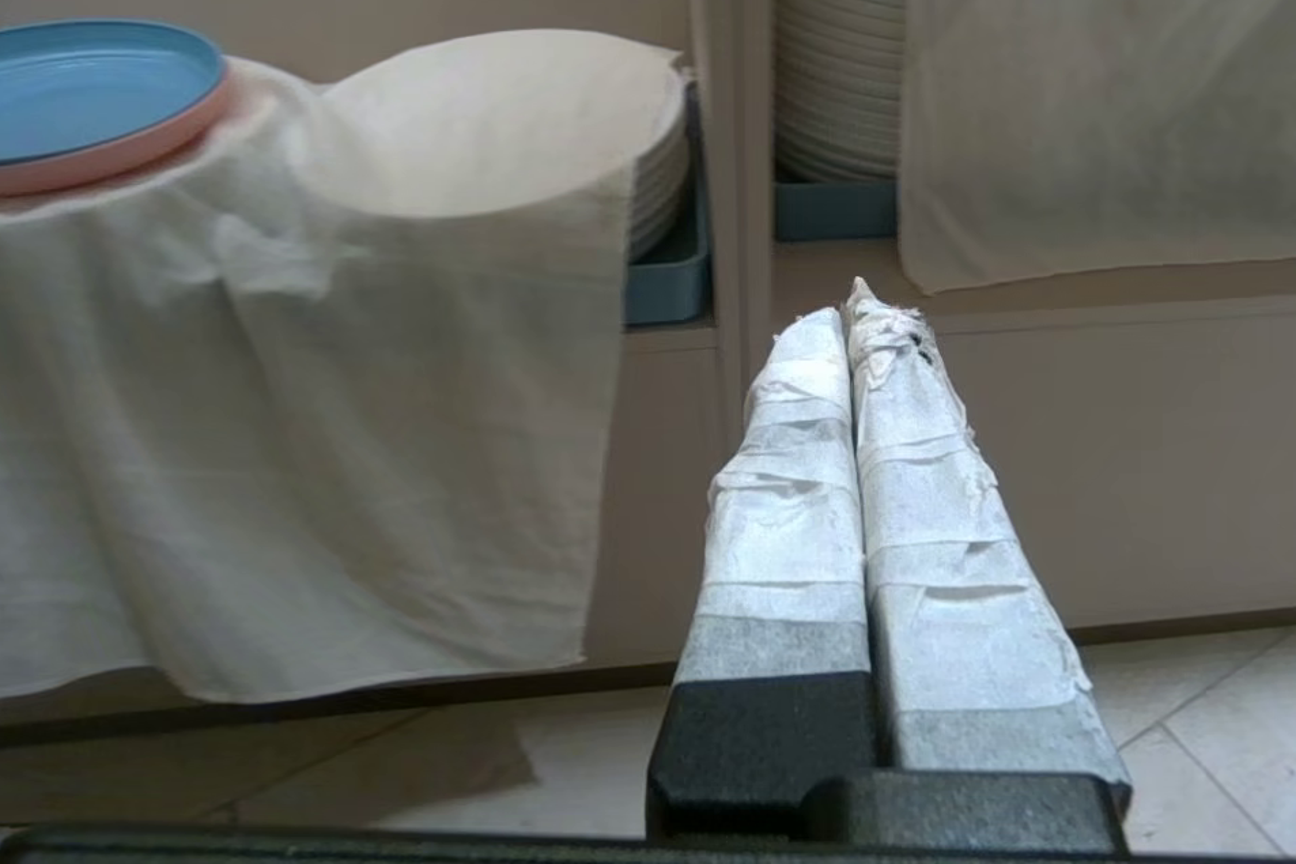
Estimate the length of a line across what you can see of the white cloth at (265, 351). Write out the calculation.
Actual span ≈ 41.0 cm
Opposite edges: (263, 67), (268, 700)
Span in pixels = √((268 - 263)² + (700 - 67)²) = 633 px
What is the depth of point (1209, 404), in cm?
59.7
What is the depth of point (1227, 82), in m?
0.54
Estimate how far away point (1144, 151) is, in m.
0.56
